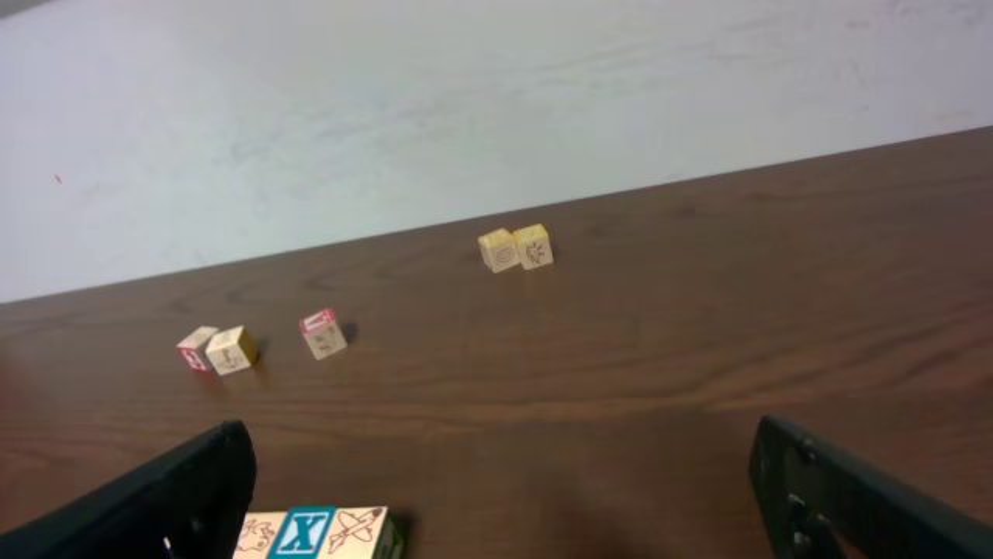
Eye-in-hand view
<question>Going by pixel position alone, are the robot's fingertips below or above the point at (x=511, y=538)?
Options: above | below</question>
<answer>above</answer>
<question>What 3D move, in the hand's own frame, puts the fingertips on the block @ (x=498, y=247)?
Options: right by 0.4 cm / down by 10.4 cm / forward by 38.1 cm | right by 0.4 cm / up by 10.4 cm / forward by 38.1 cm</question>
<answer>right by 0.4 cm / down by 10.4 cm / forward by 38.1 cm</answer>
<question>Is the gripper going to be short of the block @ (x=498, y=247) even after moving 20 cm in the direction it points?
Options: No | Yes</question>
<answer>Yes</answer>
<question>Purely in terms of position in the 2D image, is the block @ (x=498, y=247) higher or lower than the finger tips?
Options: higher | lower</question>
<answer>higher</answer>
